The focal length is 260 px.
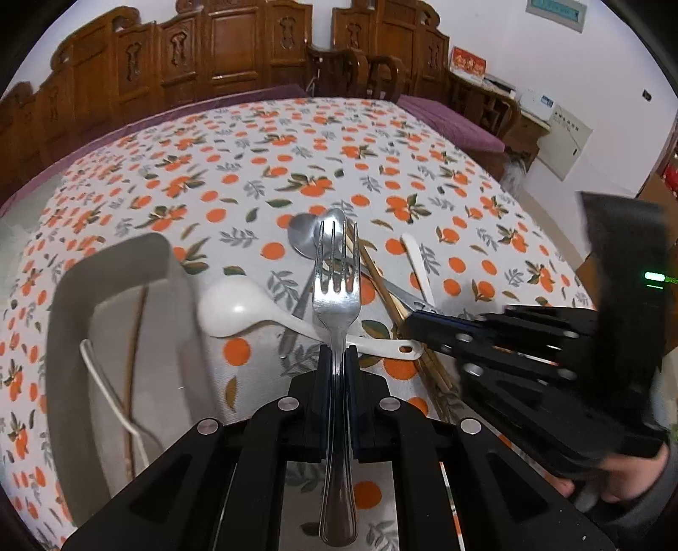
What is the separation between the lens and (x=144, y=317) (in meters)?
0.169

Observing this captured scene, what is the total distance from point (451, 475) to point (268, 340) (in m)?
0.149

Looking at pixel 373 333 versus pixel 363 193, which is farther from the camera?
pixel 363 193

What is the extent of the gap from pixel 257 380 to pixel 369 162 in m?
0.312

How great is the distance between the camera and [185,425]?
0.440 feet

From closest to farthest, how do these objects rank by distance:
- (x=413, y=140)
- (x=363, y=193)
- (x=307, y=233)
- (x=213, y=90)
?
(x=307, y=233), (x=363, y=193), (x=413, y=140), (x=213, y=90)

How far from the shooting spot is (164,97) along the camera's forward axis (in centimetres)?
69.6

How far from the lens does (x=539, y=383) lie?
0.084m

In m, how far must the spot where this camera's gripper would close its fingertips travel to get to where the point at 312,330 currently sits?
0.061

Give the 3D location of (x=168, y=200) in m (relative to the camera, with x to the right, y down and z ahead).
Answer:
(-0.204, -0.106, 0.251)

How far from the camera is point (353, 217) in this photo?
26.4cm

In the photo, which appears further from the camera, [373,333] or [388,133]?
[388,133]

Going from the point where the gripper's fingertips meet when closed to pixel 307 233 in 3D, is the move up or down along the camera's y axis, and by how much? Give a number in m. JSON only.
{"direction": "up", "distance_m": 0.081}

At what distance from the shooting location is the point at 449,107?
1.113 meters

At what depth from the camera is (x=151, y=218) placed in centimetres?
23.2

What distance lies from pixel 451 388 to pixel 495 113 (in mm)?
1338

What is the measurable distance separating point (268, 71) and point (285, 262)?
1.130 meters

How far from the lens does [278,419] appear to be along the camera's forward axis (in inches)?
2.79

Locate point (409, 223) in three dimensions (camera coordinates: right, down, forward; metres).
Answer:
(0.077, -0.071, 0.272)

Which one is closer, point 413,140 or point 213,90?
point 413,140

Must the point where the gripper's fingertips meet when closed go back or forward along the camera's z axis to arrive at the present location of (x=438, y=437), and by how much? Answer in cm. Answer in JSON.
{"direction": "back", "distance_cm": 6.4}

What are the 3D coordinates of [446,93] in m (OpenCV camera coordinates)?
(0.618, -1.119, 1.086)

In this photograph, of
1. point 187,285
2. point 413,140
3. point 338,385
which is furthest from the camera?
point 413,140

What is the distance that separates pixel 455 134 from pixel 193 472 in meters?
1.055

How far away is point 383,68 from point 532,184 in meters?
1.309

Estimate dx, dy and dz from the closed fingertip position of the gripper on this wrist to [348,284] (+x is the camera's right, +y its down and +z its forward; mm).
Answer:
(6, -37, 21)

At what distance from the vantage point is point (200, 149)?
1.057 feet
